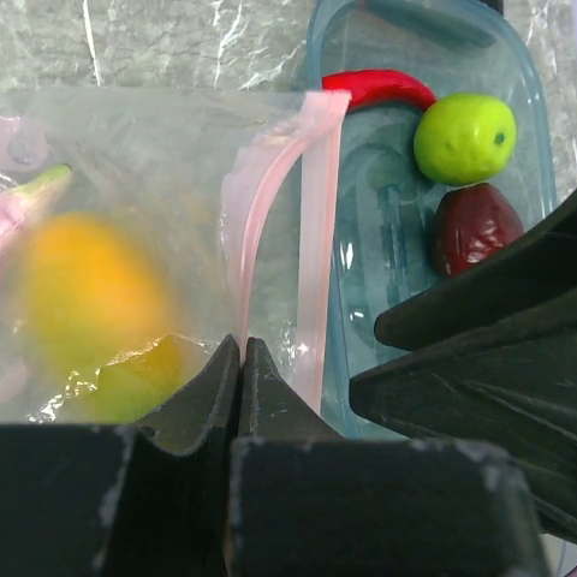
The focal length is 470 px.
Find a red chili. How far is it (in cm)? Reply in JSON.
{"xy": [378, 85], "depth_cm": 37.7}
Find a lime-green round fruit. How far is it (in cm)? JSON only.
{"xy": [464, 136], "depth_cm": 36.8}
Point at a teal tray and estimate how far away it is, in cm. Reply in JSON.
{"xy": [372, 289], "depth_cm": 39.5}
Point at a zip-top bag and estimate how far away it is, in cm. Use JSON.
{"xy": [149, 156], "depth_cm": 30.9}
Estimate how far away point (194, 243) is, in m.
0.313
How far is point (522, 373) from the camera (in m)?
0.126
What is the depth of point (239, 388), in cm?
10.8
